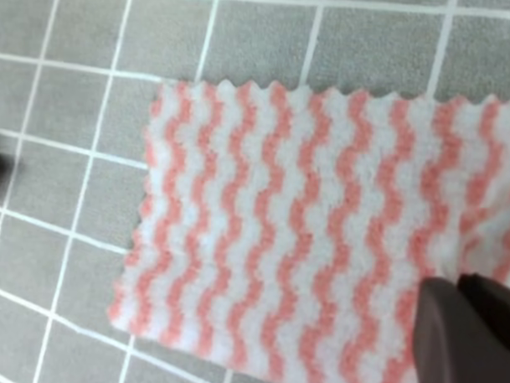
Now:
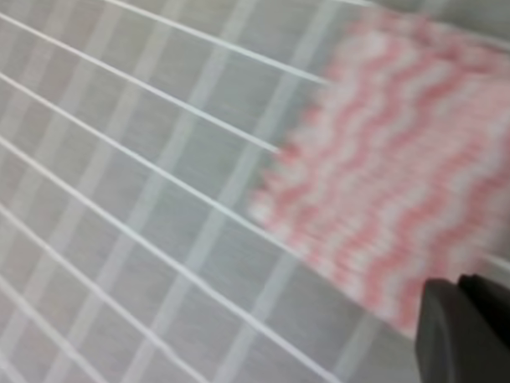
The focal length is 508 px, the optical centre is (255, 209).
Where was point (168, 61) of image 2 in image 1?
out of view
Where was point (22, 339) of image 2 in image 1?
out of view
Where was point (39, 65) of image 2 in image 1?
out of view
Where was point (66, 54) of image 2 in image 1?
out of view
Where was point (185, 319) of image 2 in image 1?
out of view
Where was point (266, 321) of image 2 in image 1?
out of view
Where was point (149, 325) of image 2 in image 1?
out of view
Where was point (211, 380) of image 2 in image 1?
out of view
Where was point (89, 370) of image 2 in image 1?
out of view
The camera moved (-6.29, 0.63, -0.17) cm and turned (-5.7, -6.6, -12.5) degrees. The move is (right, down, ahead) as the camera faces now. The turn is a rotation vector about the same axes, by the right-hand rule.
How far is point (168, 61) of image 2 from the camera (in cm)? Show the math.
Same point in image 1: out of view, so can't triangulate
Depth ≈ 36.6 cm
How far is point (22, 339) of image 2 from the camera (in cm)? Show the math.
Same point in image 1: out of view, so can't triangulate
Depth ≈ 40.7 cm
